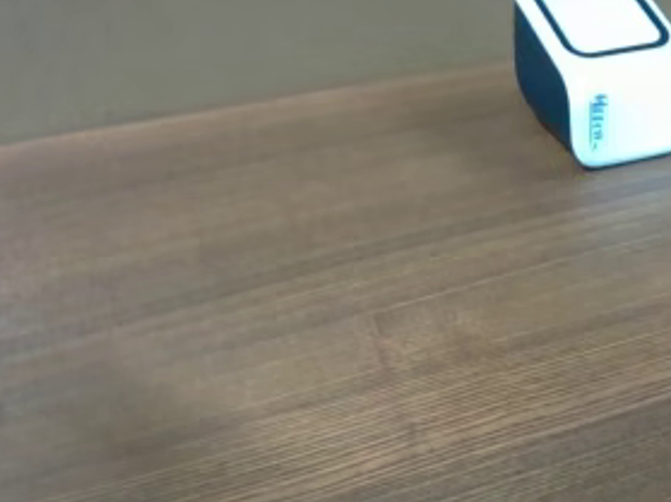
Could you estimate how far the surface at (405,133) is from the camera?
Roughly 21.2 inches
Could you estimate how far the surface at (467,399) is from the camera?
Roughly 12.7 inches
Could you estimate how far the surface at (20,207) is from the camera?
Roughly 20.4 inches
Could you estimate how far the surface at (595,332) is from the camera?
Roughly 13.5 inches
